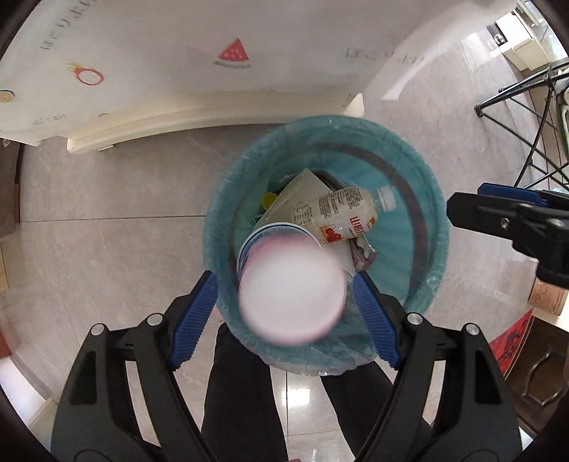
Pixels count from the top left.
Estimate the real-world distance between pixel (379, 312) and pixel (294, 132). Around 0.156 metres, point to point.
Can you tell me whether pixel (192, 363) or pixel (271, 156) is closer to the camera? Pixel (271, 156), I think.
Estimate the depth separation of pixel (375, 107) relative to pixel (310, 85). 0.227 metres more distance.
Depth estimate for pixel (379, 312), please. The camera is 0.080 metres from pixel (379, 312).
